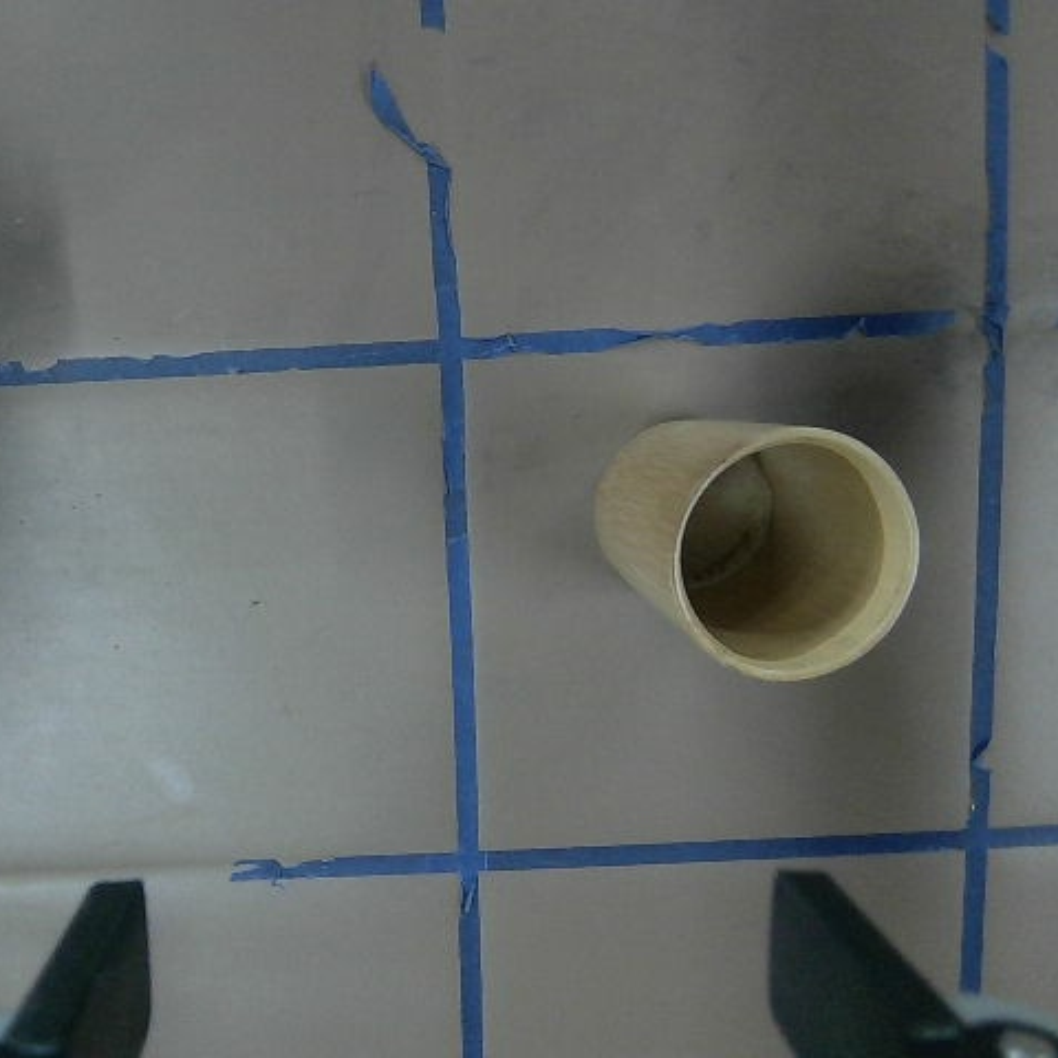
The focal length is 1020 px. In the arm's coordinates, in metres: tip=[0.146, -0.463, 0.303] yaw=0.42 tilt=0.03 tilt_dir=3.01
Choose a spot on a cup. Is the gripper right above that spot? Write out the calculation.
Cup: pixel (772, 538)
Going straight down, the gripper lands at: (424, 605)
Offset right in the picture ≈ 0.149 m
Offset up in the picture ≈ 0.030 m
Picture right, in the arm's axes = (cos(yaw), sin(yaw)) = (cos(0.42), sin(0.42)) = (0.913, 0.408)
Picture up, in the arm's axes = (-sin(yaw), cos(yaw)) = (-0.408, 0.913)
Move = offset right × picture right + offset up × picture up = 0.149 × (0.913, 0.408) + 0.030 × (-0.408, 0.913) = (0.124, 0.088) m
Goal = tip + move = (0.146, -0.463) + (0.124, 0.088) = (0.270, -0.375) m
Distance to move = √(0.124² + 0.088²) = 0.152 m
Lined up (within 0.02 m)? 0.152 ≥ 0.02, so no
